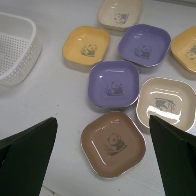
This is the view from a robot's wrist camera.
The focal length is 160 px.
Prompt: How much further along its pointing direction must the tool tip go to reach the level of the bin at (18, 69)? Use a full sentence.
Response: The axial distance from the jaws to the bin at (18, 69) is 289 mm.

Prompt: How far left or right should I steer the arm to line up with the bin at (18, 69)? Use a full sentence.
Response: The sideways correction needed to align the end effector with the bin at (18, 69) is 259 mm left.

